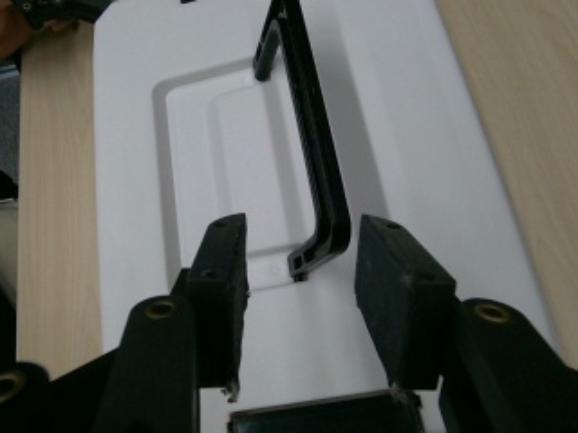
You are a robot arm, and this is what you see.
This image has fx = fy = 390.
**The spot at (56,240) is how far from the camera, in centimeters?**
33.6 cm

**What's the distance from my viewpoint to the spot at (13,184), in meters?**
0.604 m

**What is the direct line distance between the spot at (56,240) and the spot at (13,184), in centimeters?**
36.7 cm

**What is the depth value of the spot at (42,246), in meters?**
0.336 m

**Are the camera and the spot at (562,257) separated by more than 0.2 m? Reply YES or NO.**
YES

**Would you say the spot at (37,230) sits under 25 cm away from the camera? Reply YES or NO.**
NO

